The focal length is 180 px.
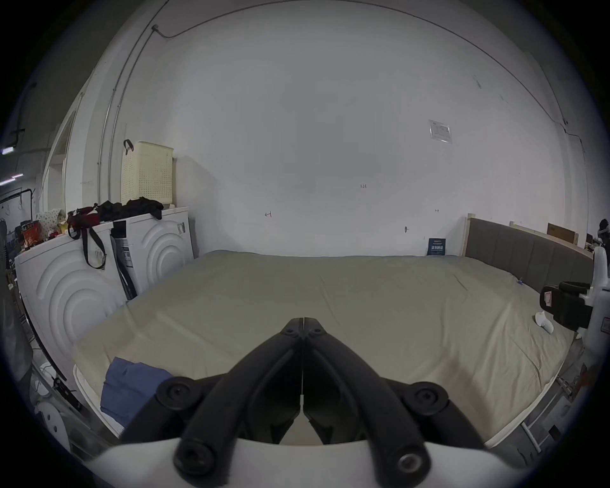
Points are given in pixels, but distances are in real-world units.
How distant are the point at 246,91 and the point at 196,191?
2.817ft

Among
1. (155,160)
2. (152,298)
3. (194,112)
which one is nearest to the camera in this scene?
(152,298)

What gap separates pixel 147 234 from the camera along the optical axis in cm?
73.4

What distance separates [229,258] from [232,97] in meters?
1.207

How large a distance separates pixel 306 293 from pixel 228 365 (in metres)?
0.410

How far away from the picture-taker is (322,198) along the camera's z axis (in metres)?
1.154

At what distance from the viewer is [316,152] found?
1080 mm

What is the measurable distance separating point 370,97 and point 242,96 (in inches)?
36.83

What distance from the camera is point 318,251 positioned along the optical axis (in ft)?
4.056

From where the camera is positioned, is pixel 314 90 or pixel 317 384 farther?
pixel 314 90

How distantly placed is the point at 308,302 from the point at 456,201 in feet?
4.531

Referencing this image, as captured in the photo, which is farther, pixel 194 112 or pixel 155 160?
pixel 194 112

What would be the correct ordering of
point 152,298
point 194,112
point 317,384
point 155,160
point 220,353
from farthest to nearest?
point 194,112, point 155,160, point 152,298, point 220,353, point 317,384

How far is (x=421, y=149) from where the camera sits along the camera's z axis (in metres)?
1.013

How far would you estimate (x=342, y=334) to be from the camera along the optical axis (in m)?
0.459

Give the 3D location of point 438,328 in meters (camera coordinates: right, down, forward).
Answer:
(0.419, 0.262, 0.428)

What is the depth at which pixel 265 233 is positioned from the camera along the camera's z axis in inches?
48.63

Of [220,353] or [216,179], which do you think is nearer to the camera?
[220,353]

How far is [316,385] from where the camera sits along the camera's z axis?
6.9 cm

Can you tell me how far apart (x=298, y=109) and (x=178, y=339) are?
4.543ft

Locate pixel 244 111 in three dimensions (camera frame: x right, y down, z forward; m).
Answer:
(-0.439, -0.969, 1.024)

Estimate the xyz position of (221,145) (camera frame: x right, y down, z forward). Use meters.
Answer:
(-0.614, -0.729, 1.101)

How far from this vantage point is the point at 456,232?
1.132 meters
